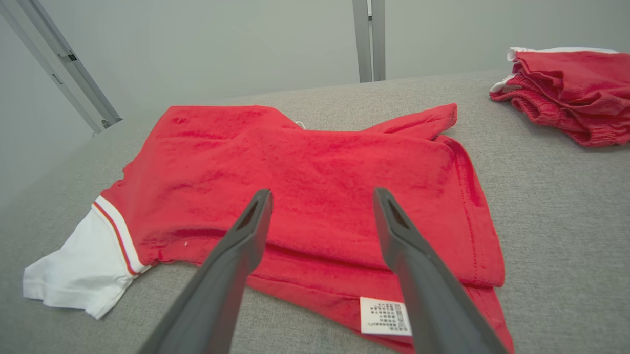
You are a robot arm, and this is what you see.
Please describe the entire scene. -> A red garment with a white section at its left end lies on a grey, textured surface, with a small white tag bearing a dark pattern near its lower edge. Another red item with white trim is bunched up at the upper right, and pale panels with metallic strips stand behind the surface. Two dark gripper fingers extend into view from the bottom of the image.
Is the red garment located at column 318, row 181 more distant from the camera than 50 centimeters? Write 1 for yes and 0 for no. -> 0
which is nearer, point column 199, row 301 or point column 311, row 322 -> point column 199, row 301
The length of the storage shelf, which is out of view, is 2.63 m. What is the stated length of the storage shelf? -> The stated length of the storage shelf is 2.63 m.
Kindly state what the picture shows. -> The picture shows two dark gripper fingers in front of a red and white garment spread on a grey surface, with another red and white item bunched up behind it to the right.
